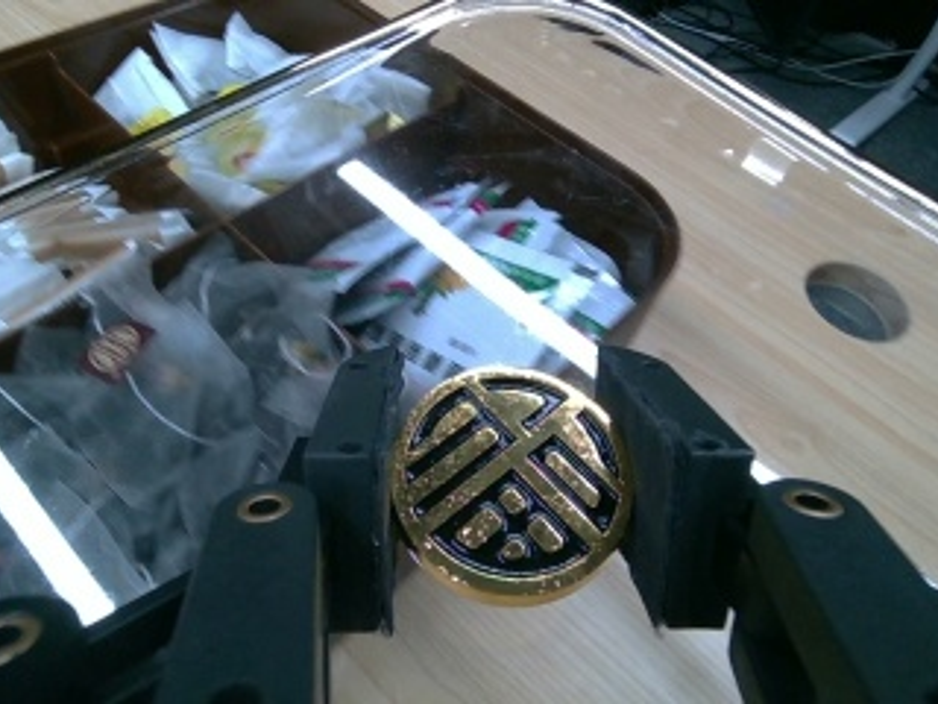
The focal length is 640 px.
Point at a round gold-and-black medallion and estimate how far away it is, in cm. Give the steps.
Pixel: (508, 482)
Endpoints: (465, 373), (554, 596)
Size in pixels = √((554 − 465)² + (596 − 373)²) = 240 px
Physical size ≈ 3.2 cm
Distance = focal length × physical size ÷ size in pixels = 640 × 3.2 ÷ 240 = 8.5 cm
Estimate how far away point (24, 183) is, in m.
0.248
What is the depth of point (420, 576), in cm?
21.3
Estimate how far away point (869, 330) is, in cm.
29.8
